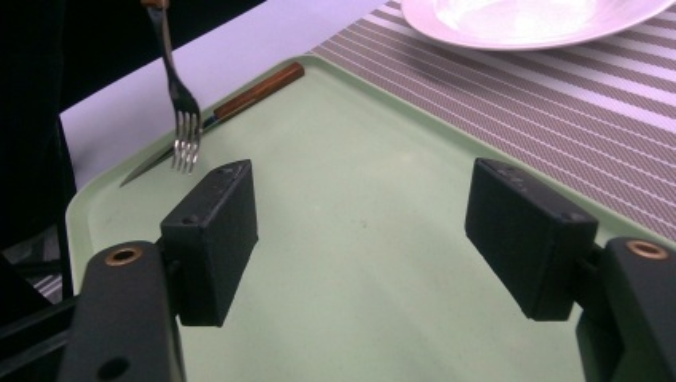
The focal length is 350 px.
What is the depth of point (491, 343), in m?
0.159
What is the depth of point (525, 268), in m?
0.081
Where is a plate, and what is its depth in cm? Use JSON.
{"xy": [482, 24], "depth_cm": 31.8}
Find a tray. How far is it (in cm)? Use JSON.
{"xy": [373, 301], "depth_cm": 18.5}
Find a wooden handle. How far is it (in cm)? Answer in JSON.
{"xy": [292, 72], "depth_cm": 34.1}
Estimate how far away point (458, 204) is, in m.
0.209
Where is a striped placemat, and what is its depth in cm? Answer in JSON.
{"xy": [571, 107], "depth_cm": 23.9}
